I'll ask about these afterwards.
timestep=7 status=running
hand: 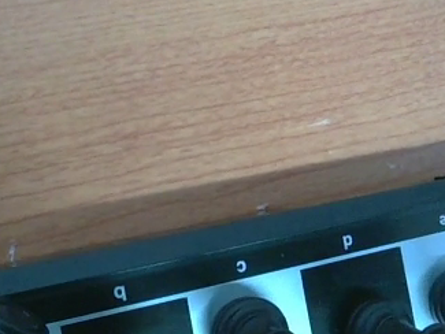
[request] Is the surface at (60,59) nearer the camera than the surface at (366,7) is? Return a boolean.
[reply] True
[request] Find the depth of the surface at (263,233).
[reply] 14 centimetres.
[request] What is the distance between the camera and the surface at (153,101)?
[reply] 15 centimetres.
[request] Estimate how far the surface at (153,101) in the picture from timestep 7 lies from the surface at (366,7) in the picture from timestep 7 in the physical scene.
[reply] 8 centimetres.
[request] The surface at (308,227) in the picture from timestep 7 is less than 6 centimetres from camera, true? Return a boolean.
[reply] False
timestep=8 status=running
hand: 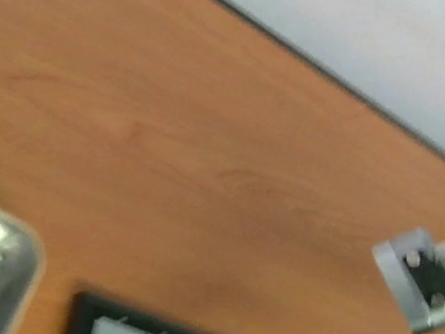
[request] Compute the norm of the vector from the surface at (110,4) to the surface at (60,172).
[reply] 17 centimetres.
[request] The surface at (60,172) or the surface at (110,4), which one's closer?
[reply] The surface at (60,172).
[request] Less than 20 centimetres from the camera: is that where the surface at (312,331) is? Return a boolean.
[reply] False
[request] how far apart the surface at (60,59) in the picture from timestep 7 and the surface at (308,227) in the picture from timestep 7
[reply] 8 centimetres.
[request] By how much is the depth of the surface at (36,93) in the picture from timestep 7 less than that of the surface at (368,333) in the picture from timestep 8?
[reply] 38 centimetres.
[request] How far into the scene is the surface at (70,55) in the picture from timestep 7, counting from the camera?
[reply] 14 centimetres.
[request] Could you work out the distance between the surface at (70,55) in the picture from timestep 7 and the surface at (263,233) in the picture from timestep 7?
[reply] 7 centimetres.
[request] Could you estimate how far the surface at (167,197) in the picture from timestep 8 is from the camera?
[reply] 42 centimetres.
